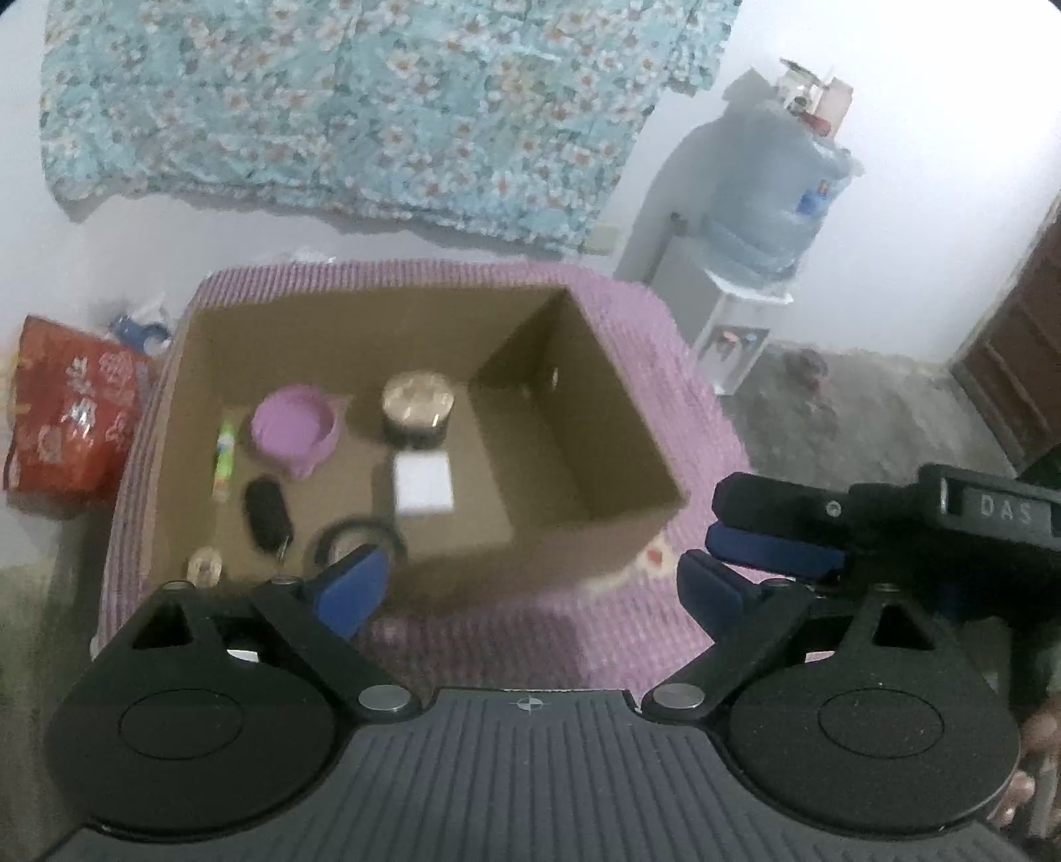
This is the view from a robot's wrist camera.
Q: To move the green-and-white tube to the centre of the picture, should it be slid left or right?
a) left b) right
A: b
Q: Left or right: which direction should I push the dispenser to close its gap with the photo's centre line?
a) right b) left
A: b
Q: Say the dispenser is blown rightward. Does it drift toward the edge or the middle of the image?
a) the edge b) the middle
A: a
